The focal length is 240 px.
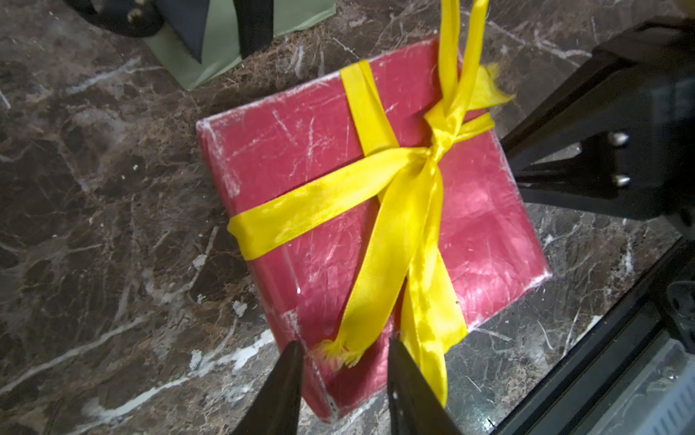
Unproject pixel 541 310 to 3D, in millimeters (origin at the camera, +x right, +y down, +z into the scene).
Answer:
(172, 75, 211)

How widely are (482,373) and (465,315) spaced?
12.8 centimetres

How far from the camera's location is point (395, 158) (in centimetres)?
10.7

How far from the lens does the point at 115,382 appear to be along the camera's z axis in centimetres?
14.9

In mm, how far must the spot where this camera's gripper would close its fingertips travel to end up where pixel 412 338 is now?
31

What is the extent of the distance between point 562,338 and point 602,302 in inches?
2.15

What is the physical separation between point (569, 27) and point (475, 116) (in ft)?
0.757

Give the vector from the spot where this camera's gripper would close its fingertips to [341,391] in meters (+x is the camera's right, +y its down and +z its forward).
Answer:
(-0.001, 0.016, 0.004)

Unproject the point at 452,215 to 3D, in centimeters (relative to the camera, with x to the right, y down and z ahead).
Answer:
(5.1, -0.1, 11.4)

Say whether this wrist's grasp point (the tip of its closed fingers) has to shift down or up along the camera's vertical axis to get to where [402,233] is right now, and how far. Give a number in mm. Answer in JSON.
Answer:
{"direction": "up", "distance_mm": 44}

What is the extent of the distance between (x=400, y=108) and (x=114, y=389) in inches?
8.87

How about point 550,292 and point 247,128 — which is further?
point 550,292

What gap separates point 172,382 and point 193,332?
0.030m

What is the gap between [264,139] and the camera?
0.329 ft

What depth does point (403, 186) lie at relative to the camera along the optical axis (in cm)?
10.7

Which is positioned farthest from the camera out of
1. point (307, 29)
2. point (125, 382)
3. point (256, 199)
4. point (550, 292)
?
point (550, 292)

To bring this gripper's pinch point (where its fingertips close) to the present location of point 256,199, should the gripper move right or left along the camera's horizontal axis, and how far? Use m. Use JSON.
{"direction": "left", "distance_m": 0.036}

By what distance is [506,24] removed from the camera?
22.1 centimetres

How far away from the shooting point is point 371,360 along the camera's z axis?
0.103m

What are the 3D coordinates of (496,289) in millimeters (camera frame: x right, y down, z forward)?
(73, 32, 116)

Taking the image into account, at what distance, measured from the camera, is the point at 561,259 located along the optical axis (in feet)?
0.717

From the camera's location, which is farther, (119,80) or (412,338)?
(119,80)

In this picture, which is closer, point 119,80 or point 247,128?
point 247,128

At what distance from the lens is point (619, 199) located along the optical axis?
0.399 feet

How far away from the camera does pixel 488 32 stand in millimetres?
217

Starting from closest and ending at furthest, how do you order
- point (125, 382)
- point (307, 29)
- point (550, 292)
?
point (125, 382) < point (307, 29) < point (550, 292)

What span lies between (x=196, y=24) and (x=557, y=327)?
32.3 cm
